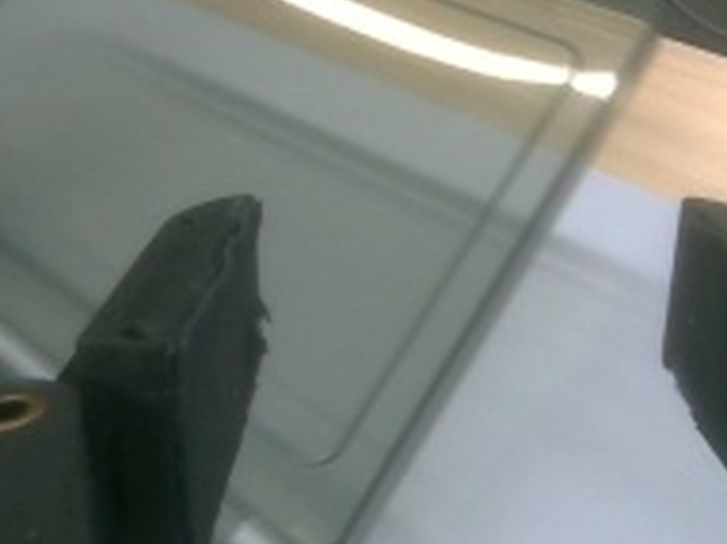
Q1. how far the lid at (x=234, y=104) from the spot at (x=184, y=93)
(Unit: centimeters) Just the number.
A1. 2.1

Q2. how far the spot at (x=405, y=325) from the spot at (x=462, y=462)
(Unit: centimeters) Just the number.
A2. 4.1

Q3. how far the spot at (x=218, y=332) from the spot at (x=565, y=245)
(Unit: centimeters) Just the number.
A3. 17.1

